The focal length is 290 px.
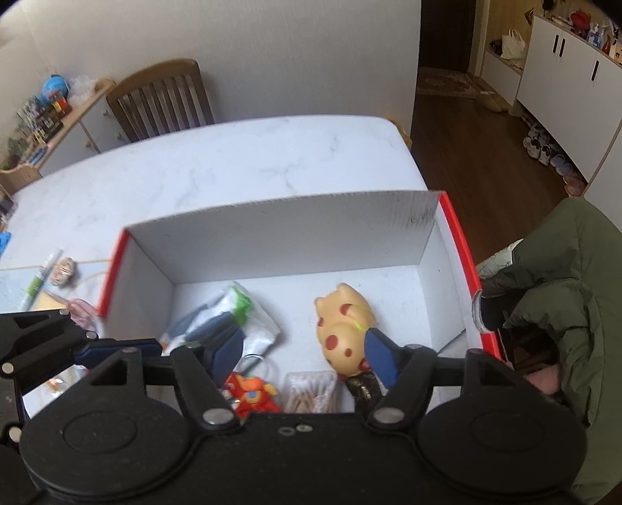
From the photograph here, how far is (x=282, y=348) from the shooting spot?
26.5 centimetres

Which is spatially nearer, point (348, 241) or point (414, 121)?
point (348, 241)

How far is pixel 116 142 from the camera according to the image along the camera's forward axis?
97.5 cm

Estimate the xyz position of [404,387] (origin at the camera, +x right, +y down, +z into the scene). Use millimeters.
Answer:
(26, 31, 67)

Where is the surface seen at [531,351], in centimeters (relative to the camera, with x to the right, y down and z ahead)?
(47.9, 18.2, 45.8)

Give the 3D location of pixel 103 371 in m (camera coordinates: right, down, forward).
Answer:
(-0.058, 0.030, 0.064)

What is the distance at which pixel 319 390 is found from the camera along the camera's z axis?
0.219 metres

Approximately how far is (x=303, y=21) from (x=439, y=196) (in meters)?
1.019

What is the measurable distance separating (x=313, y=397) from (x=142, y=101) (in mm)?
1308

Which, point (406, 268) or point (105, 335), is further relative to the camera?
point (406, 268)

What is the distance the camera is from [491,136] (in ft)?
5.177

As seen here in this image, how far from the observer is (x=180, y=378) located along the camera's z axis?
0.235 ft

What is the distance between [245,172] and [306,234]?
210 mm

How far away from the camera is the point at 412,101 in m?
1.074

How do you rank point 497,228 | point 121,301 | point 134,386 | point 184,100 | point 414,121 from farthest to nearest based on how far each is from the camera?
point 414,121
point 497,228
point 184,100
point 121,301
point 134,386

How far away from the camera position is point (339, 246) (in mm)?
265

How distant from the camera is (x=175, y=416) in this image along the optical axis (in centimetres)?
5.0

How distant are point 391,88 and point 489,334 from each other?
1211 mm

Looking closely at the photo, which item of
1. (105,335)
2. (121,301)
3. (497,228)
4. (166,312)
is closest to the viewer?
(105,335)

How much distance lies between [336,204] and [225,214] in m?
0.089

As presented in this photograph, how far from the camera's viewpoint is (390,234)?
25.0cm

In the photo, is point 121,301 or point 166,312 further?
point 166,312

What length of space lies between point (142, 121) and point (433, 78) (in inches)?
93.98
